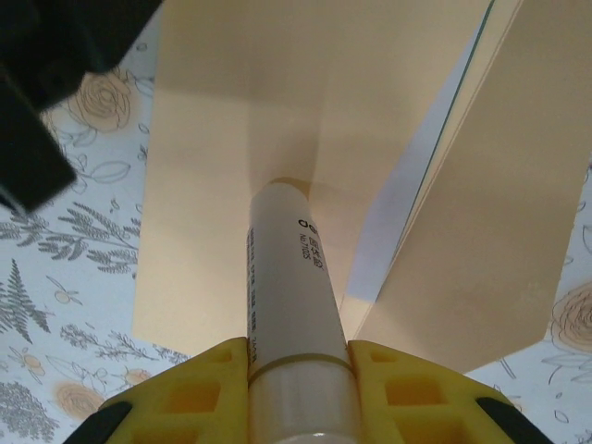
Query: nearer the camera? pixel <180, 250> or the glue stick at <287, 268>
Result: the glue stick at <287, 268>
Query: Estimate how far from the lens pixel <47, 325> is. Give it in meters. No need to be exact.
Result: 0.21 meters
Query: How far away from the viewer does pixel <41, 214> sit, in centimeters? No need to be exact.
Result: 17 centimeters
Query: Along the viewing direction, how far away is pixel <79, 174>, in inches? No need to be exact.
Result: 6 inches
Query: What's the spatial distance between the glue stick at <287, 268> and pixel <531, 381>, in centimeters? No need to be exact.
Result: 15 centimeters
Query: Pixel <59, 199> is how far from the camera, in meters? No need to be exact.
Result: 0.17 meters
